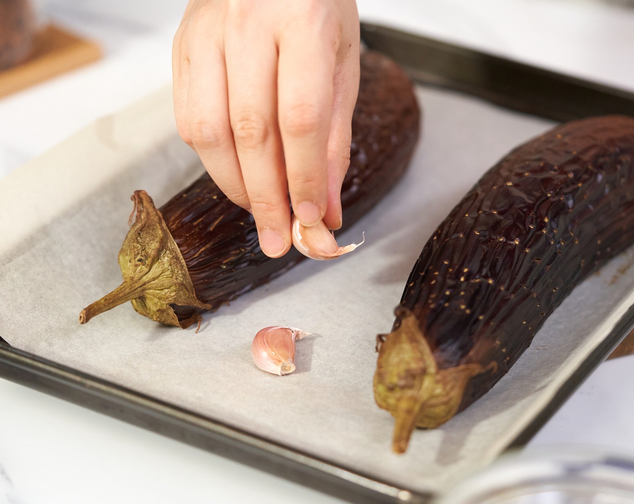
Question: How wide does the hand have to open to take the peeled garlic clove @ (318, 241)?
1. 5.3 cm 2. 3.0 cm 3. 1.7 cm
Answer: 3

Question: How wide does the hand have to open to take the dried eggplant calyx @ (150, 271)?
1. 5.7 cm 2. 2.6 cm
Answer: 1

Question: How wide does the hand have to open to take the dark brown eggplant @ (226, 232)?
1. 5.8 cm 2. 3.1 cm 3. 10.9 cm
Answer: 1

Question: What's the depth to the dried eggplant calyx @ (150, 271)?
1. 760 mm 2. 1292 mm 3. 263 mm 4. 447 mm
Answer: 4

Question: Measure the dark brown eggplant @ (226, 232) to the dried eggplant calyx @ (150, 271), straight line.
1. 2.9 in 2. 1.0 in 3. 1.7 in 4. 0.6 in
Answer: 3

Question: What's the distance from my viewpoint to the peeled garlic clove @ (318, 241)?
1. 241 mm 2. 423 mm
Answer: 2

